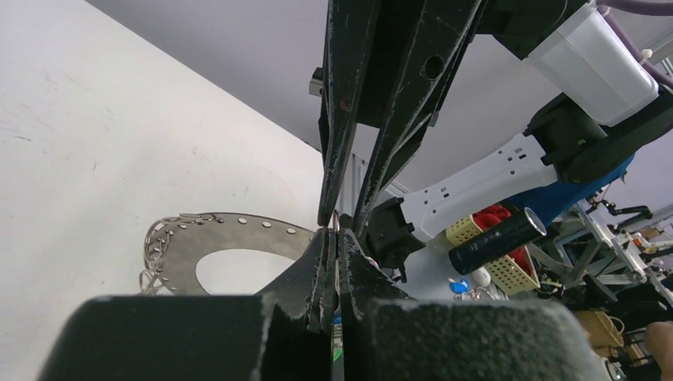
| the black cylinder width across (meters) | 0.07 |
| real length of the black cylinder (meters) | 0.21 |
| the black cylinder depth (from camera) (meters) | 0.73 |
